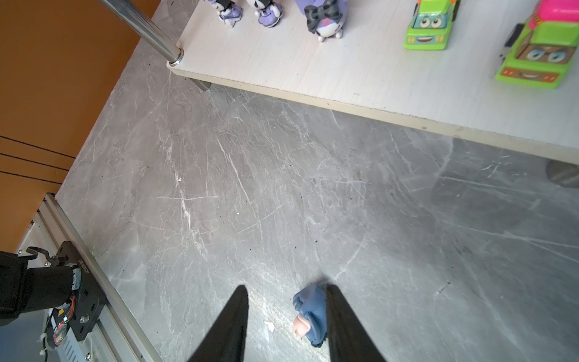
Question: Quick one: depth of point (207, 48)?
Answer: about 0.300 m

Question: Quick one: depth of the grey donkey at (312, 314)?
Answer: about 0.193 m

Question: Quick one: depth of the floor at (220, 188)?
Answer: about 0.309 m

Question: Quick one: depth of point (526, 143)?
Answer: about 0.136 m

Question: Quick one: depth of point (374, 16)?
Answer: about 0.199 m

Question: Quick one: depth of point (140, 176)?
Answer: about 0.395 m

